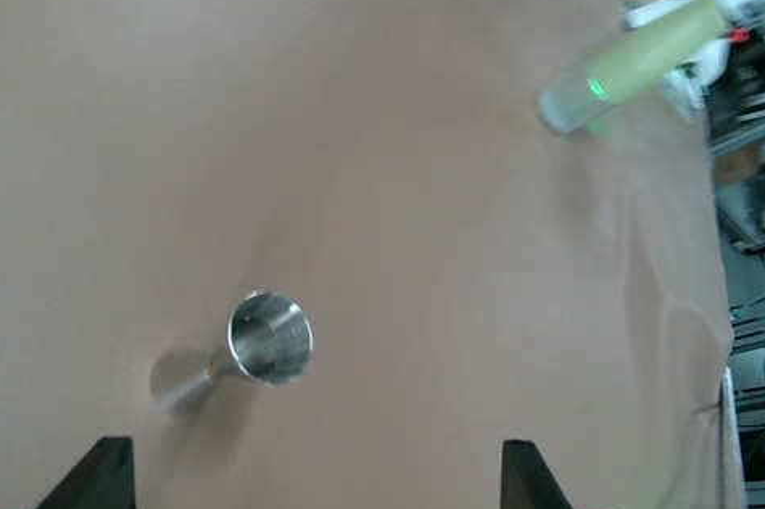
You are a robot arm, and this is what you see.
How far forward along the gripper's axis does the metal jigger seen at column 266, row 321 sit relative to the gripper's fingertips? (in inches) That'd be 6.8 in.
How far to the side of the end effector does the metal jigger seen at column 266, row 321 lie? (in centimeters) 4.0 cm to the left.
